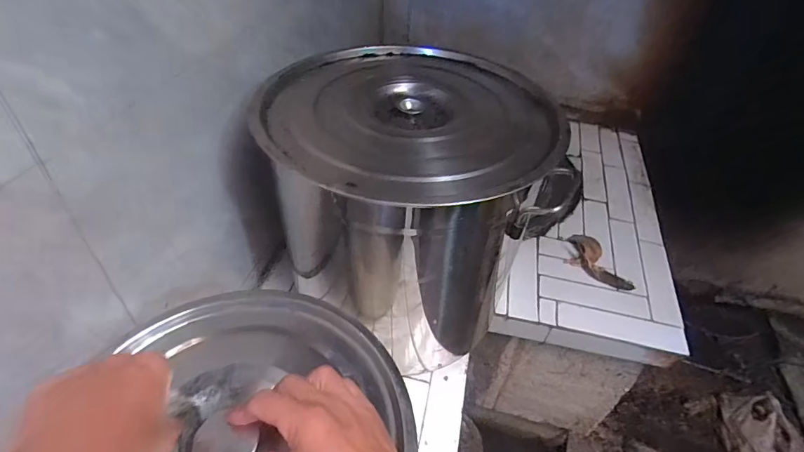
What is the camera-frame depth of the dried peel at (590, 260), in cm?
95.8
